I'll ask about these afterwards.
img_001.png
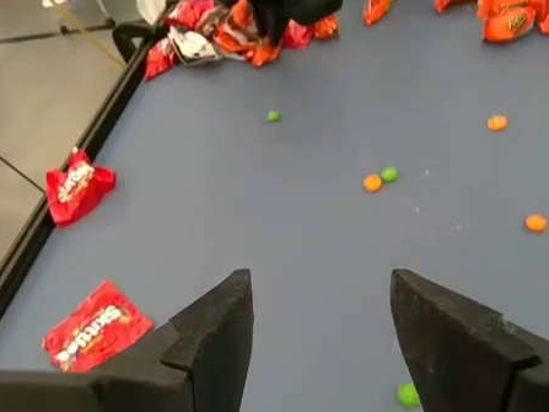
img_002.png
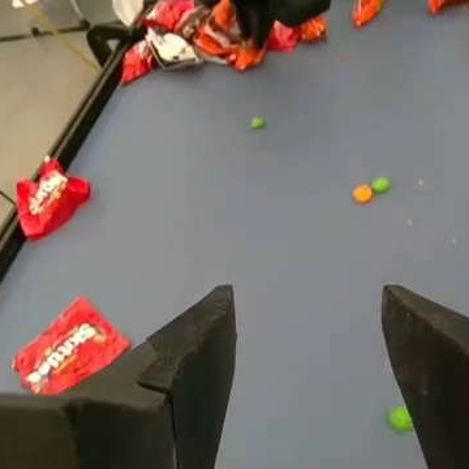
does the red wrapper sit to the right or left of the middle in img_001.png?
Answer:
left
